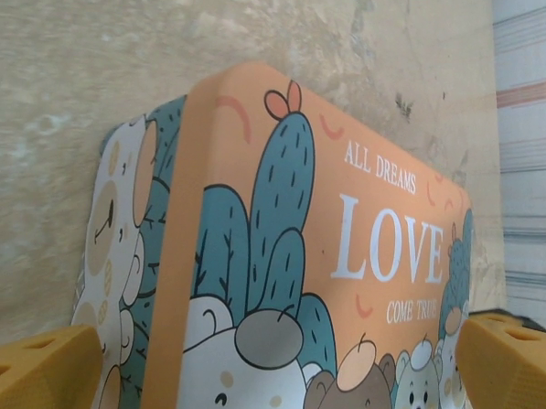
Need the closer of the spot at pixel 266,61 and the spot at pixel 158,336 to the camera. -> The spot at pixel 158,336
How much is the distance from the spot at pixel 158,336 to the spot at pixel 81,303? -> 5.3 centimetres
What's the distance from my viewpoint to the spot at pixel 81,303? -> 11.4 centimetres
What depth does the camera see the spot at pixel 138,180 at? -> 9.9 centimetres
The spot at pixel 204,254 is how far from the camera? -> 7.1 centimetres
How far back from the lens is the spot at pixel 127,352? -> 8.6 centimetres
